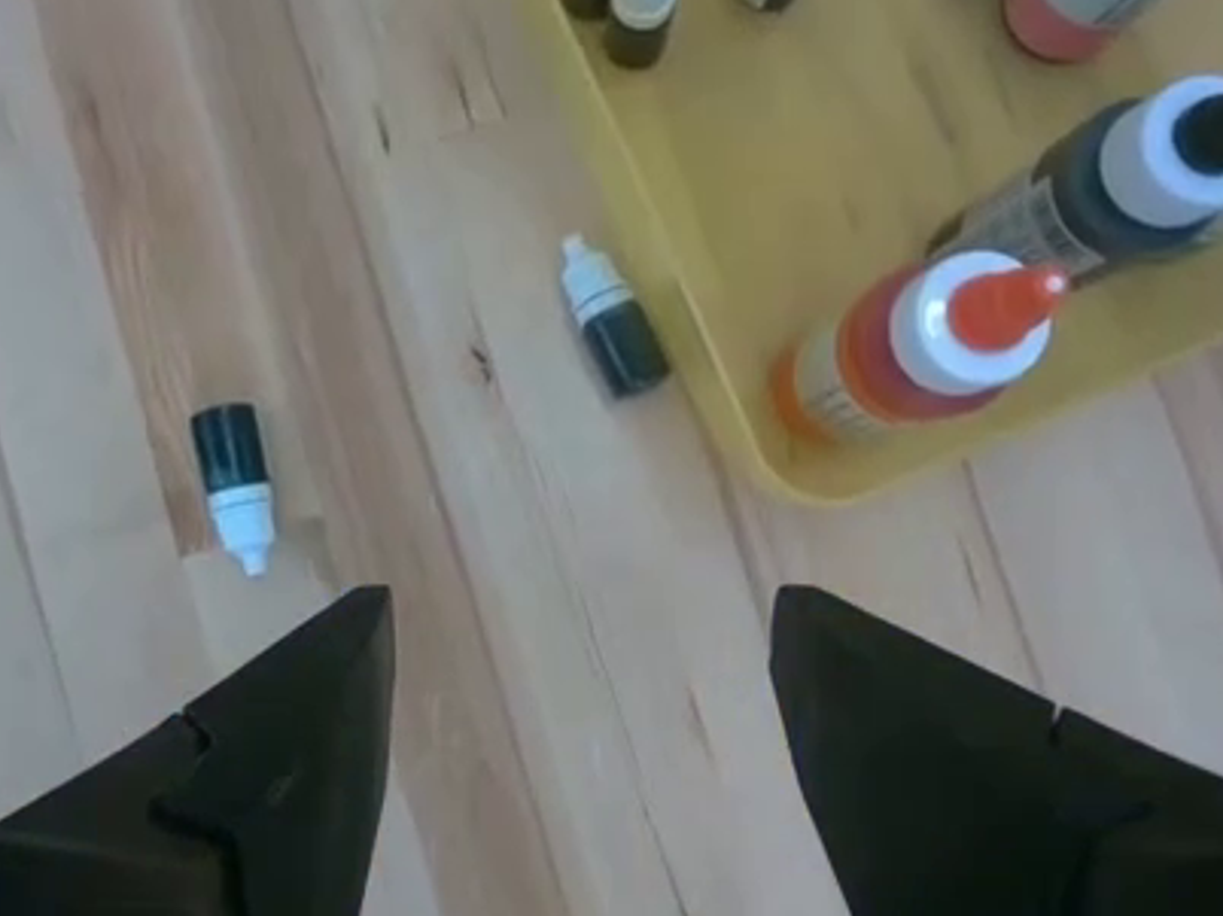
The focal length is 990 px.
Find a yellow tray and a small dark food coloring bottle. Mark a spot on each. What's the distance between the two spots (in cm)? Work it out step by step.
Yellow tray: at (786, 153), depth: about 29.5 cm
Small dark food coloring bottle: at (613, 321), depth: about 27.6 cm
Difference across the image: about 7.5 cm
Depth difference = 29.5 - 27.6 = 1.9 cm
Straight-line distance = sqrt(difference across the image^2 + depth difference^2) = sqrt(7.5^2 + 1.9^2) = 7.7 cm
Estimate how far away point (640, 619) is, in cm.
28.5
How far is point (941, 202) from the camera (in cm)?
29.2
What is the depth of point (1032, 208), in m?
0.23
